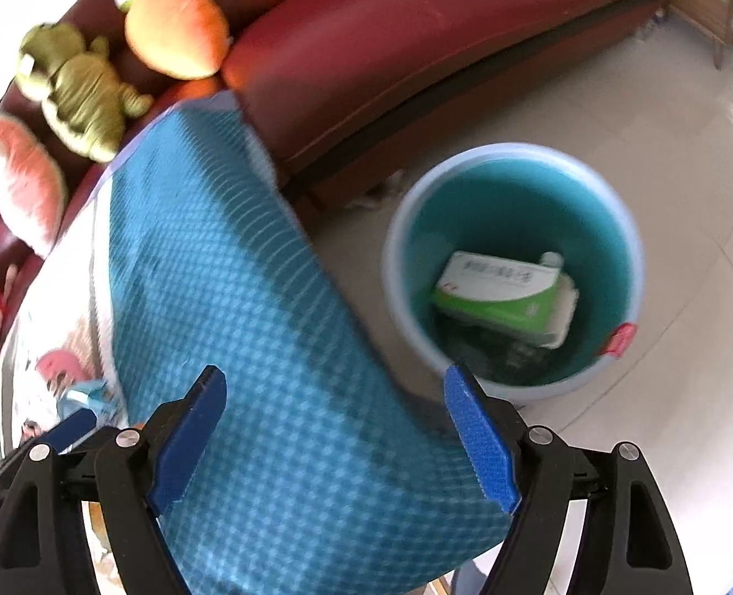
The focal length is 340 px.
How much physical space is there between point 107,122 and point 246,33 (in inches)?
16.59

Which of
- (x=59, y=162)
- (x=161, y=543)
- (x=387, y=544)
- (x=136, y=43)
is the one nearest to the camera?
(x=161, y=543)

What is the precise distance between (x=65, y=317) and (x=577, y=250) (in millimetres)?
695

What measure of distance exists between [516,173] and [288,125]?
1.182 ft

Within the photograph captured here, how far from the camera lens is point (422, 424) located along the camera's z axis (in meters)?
0.25

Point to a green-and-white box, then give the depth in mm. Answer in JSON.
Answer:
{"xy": [503, 291], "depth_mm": 341}

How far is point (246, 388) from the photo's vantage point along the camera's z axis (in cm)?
22.6

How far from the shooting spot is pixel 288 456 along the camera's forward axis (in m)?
0.20

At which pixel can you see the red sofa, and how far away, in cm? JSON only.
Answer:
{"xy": [395, 35], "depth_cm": 44.8}

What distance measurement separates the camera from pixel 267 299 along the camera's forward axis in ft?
0.81

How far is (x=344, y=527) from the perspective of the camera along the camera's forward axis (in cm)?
17.7

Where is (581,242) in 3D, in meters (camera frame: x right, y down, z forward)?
(0.231, -0.055, 0.307)

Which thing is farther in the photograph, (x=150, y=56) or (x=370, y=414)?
(x=150, y=56)

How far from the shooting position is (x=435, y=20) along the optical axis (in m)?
0.44

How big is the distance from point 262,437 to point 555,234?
0.36 m

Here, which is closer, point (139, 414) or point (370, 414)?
point (370, 414)

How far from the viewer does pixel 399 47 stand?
451mm

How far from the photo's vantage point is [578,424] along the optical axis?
53.9 cm

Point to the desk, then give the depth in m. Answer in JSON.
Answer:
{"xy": [251, 322], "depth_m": 0.243}

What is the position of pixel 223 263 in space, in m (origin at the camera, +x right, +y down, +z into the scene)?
(-0.122, -0.029, 0.271)

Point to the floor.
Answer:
[688,211]
